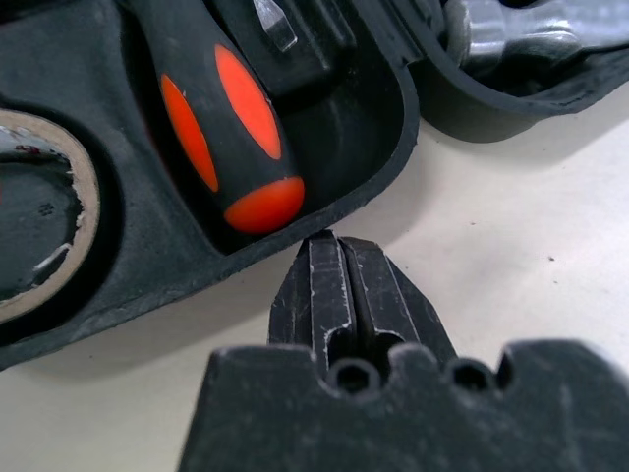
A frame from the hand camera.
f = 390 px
In terms of distance to the camera, between the point at x=487, y=239 and the point at x=41, y=249 the larger belongs to the point at x=487, y=239.
The estimated depth of the point at x=79, y=74 from the camera is 4.3 in.
The point at x=391, y=143 lies at roughly 4.1 in from the camera.
Straight-line distance, the point at x=487, y=239 to the point at x=605, y=247: 1.5 in.
From the lens, the point at x=168, y=34 is about 4.0 in away.
From where the picture was taken, the point at x=442, y=350 is about 2.4 in away.
